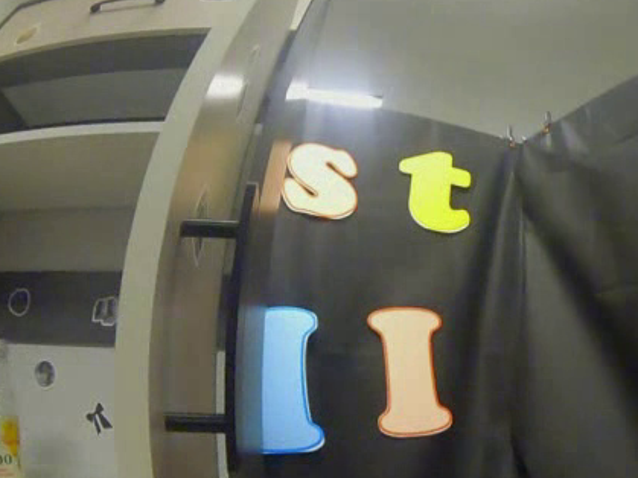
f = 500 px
Operator: Answer this for the image: the point at (529, 463) closer to the camera than the point at (197, 145)? True or false?
Robot: False.
Operator: Work out how much farther the point at (399, 180) lies from the camera than the point at (387, 430) does. Report lengths in mm.
Robot: 312
Operator: Report the point-to-point distance between the point at (529, 463) and the point at (387, 430). Report lengths in mm.
Robot: 342
Operator: How far does the point at (370, 171) lie from the point of view of this shot, in mm?
Robot: 1253
Operator: farther from camera: the point at (99, 329) than the point at (530, 224)? True or false?
Robot: False.
Operator: what is distance between the point at (530, 224) and the point at (399, 180)
Report lengths in mm.
Robot: 368
